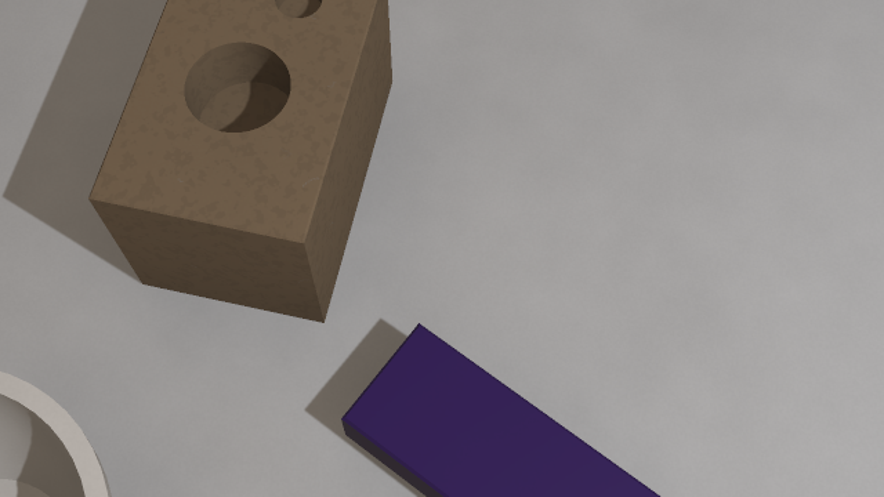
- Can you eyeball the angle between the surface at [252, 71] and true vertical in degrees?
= 0
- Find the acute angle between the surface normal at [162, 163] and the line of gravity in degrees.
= 0
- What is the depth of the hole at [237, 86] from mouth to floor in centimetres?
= 1.9
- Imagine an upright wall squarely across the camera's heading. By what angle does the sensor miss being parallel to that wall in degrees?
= 66
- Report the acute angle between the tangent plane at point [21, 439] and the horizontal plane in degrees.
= 69
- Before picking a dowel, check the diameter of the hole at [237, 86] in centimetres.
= 2.7
